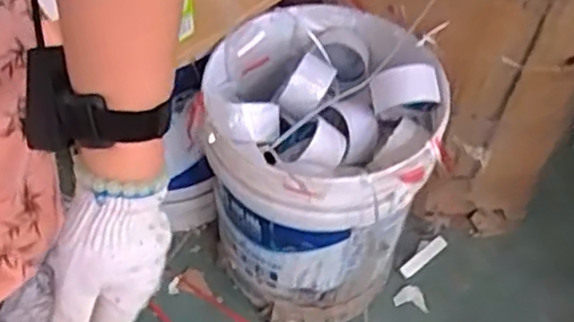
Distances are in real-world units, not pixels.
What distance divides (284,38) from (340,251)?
1.005 feet

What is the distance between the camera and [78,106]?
0.46m

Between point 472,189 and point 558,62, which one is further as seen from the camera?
point 472,189

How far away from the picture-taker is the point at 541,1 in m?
0.85

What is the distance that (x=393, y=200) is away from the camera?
2.832ft

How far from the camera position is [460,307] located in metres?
1.17

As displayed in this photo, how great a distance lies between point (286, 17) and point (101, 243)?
58.9 cm

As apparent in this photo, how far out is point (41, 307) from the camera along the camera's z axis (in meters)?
0.81

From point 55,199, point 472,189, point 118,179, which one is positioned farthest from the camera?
point 472,189

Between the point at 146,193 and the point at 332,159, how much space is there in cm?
42.7

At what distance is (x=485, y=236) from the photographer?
1268 mm

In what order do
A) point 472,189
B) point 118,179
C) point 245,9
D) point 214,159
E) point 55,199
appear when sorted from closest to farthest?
point 118,179, point 55,199, point 214,159, point 245,9, point 472,189

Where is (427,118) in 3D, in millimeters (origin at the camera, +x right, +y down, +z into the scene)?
(188, -57, 977)

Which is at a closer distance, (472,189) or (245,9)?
(245,9)

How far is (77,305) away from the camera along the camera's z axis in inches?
19.76

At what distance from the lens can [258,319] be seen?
1.13 meters

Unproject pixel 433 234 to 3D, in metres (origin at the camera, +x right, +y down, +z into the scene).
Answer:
(0.248, 0.125, 1.237)

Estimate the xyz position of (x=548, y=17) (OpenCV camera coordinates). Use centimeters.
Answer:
(31.0, -17.0, 87.0)

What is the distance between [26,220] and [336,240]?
41.3cm

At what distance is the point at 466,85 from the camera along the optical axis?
98.2 centimetres

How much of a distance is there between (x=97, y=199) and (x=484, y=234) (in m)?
0.92

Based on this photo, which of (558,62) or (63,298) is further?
(558,62)

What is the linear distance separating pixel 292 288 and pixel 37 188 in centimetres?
48.0
